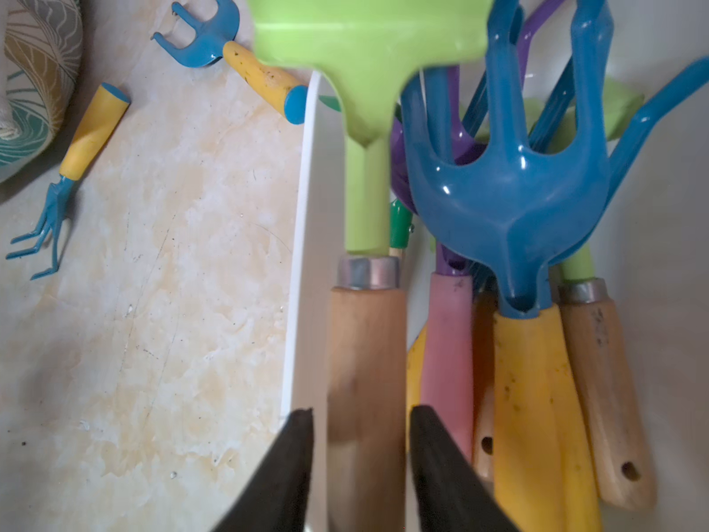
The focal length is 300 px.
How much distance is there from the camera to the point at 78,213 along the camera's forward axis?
341 mm

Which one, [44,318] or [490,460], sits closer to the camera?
[490,460]

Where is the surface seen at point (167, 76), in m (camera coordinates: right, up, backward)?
(-0.191, 0.180, -0.303)

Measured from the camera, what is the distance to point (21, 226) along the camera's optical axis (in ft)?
1.269

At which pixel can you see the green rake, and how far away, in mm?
(366, 69), 85 mm

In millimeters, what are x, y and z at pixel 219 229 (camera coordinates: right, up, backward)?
(-116, 30, -257)

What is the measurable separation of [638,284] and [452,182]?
0.116m

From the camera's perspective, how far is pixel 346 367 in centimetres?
8.4

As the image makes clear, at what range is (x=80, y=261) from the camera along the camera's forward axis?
13.02 inches

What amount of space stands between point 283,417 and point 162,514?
8.32 inches

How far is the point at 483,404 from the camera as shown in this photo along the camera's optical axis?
12.8 centimetres

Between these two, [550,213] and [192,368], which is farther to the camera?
[192,368]

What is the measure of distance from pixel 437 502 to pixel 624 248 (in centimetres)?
14.9

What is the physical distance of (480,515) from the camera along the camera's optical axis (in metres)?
0.060

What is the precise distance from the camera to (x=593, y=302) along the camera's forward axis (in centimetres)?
13.1

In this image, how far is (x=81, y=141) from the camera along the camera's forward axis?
309 mm

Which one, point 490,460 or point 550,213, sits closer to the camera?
point 550,213

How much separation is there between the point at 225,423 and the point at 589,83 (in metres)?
0.285
